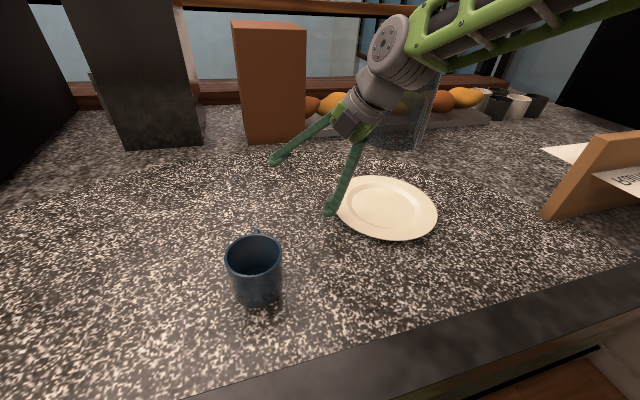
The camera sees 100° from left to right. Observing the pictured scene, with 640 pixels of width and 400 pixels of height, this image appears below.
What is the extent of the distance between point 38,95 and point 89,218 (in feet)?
1.81

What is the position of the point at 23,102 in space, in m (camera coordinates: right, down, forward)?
(-0.840, -0.276, 0.761)

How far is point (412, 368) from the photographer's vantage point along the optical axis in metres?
0.35

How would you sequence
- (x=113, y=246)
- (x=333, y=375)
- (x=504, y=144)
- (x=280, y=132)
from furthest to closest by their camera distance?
(x=504, y=144)
(x=280, y=132)
(x=113, y=246)
(x=333, y=375)

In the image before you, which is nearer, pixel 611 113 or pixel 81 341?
pixel 81 341

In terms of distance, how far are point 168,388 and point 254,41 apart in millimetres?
784

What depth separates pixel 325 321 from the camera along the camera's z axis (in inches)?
17.21

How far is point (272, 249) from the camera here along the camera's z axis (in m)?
0.47

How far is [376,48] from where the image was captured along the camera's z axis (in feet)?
1.20

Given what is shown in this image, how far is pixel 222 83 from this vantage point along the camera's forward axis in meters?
1.28

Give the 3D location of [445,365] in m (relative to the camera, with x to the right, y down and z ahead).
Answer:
(0.167, 0.220, 0.356)

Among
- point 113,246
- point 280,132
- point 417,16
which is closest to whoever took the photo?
point 417,16

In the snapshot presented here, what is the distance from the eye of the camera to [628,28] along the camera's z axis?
1.10 metres

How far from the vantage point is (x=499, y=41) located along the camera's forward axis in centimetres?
28.7

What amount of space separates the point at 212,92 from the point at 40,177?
67.4 cm

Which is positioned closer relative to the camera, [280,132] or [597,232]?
[597,232]

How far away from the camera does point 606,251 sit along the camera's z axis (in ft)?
1.96

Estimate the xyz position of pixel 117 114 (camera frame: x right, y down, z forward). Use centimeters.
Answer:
(-58.3, -24.6, 77.2)

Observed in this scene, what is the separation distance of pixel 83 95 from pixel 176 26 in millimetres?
658

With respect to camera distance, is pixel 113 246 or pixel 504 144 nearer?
pixel 113 246

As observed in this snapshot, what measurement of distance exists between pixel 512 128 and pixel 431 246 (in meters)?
0.94

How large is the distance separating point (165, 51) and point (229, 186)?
0.40 meters

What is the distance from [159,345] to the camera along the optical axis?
395mm
